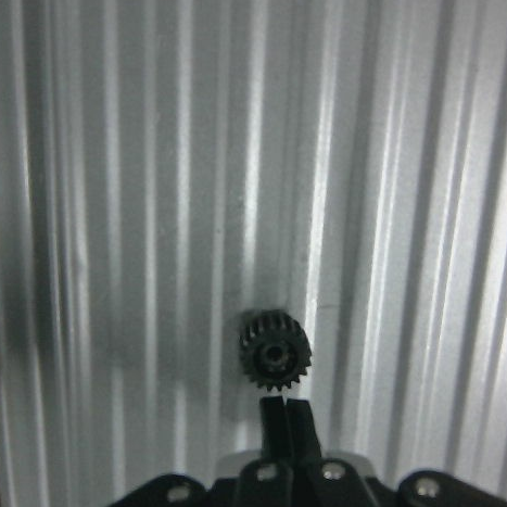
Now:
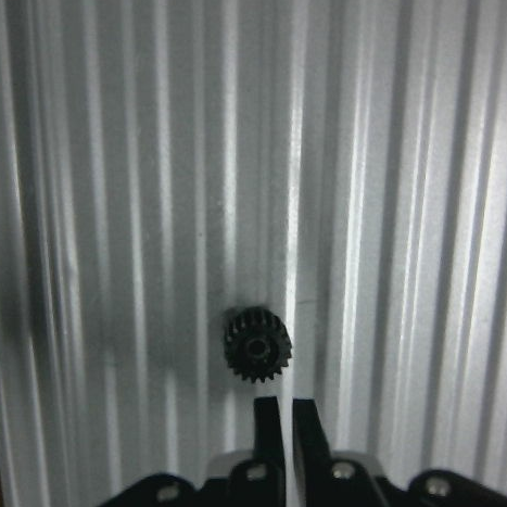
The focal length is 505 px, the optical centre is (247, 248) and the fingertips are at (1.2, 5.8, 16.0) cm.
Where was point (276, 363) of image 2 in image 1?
[294, 371]
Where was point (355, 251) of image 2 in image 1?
[383, 254]
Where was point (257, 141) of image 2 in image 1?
[283, 133]
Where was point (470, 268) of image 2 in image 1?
[505, 277]
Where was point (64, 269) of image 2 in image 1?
[73, 263]
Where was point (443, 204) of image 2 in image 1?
[479, 207]
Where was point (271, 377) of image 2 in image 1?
[289, 385]
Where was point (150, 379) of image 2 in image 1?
[159, 382]
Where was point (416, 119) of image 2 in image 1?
[454, 115]
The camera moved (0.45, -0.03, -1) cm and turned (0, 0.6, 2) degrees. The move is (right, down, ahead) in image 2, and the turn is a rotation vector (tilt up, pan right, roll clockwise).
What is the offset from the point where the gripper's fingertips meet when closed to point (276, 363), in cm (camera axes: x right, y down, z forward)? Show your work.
Match in image 1: (294, 371)
Lens distortion: small
Corrected for the turn = (294, 371) rotated by (0, -0.6, -2) degrees = (293, 369)
Shift in x = 293 - 276 = 17 px
Pixels from centre = 293 - 247 = 46 px
Depth = (focal length * move right - pixels from centre * move ahead) / shift = (505 * 0.45 - 46 * (-1)) / 17 = (227.25 - (-46)) / 17 = 273.25 / 17 = 16.1 cm
Right of the camera = (x - centre x) * depth / focal length = (276 - 247) * 16.1 / 505 = 0.9 cm
Down from the camera = (y - centre y) * depth / focal length = (363 - 248) * 16.1 / 505 = 3.7 cm
From the fingertips = (right, down, depth) - fingertips = (0.9, 3.7, 16.1) - (1.2, 5.8, 16.0) = (-0.3, -2.1, 0.1) cm
Would closing now pinch that exact spot? no
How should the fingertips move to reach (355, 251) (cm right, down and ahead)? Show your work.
Match in image 1: (383, 254)
Lens distortion: small
Corrected for the turn = (383, 254) rotated by (0, -0.6, -2) degrees = (377, 249)
Shift in x = 377 - 355 = 22 px
Pixels from centre = 377 - 247 = 130 px
Depth = (focal length * move right - pixels from centre * move ahead) / shift = (505 * 0.45 - 130 * (-1)) / 22 = (227.25 - (-130)) / 22 = 357.25 / 22 = 16.2 cm
Right of the camera = (x - centre x) * depth / focal length = (355 - 247) * 16.2 / 505 = 3.5 cm
Down from the camera = (y - centre y) * depth / focal length = (251 - 248) * 16.2 / 505 = 0.1 cm
From the fingertips = (right, down, depth) - fingertips = (3.5, 0.1, 16.2) - (1.2, 5.8, 16.0) = (2.3, -5.7, 0.2) cm
Would closing now pinch that exact spot? no
